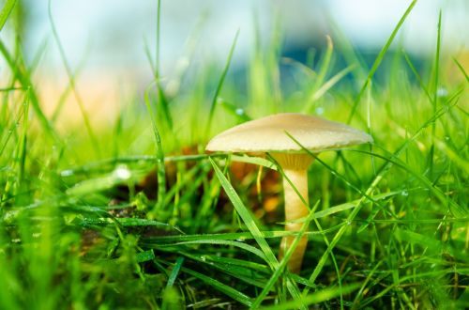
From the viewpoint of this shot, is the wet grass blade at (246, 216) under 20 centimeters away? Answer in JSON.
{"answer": true}

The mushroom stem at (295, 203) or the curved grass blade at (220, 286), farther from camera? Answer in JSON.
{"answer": "mushroom stem"}

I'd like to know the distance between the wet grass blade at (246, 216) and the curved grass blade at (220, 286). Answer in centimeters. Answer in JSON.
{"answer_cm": 2.0}

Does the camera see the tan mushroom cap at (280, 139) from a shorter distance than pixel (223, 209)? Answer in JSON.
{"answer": true}

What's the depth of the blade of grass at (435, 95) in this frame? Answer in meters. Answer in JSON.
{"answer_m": 0.188}

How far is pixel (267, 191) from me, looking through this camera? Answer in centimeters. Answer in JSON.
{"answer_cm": 25.0}

